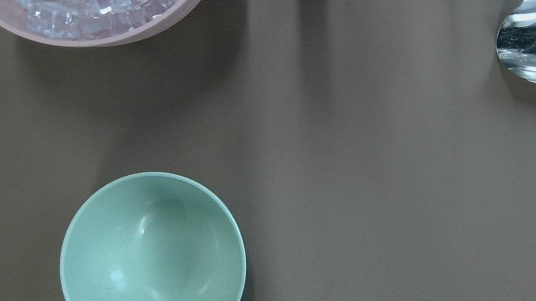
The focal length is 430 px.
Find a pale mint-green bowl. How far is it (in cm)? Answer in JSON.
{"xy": [152, 257], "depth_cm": 36.4}
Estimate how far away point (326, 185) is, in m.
0.365
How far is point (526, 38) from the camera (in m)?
0.354
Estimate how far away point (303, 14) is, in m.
0.374
